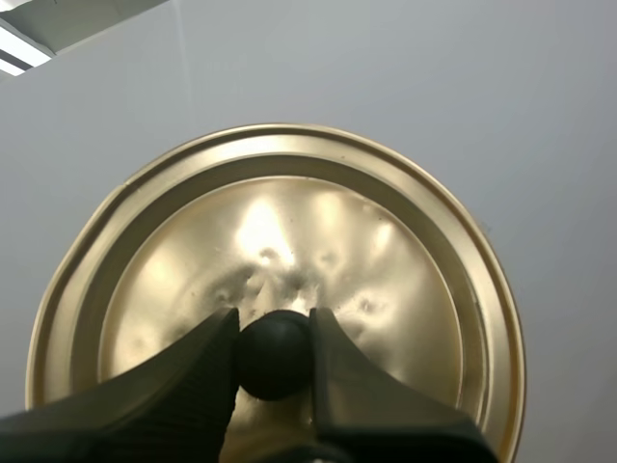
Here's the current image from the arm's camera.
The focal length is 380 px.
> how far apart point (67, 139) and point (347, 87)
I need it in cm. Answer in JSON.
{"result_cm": 21.0}
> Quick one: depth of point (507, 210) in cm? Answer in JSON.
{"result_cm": 31.6}
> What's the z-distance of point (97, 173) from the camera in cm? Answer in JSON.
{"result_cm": 27.3}
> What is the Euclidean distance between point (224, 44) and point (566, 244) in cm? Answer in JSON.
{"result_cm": 33.5}
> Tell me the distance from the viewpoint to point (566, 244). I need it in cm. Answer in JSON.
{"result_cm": 33.2}
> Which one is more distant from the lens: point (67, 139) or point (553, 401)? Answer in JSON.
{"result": "point (553, 401)"}
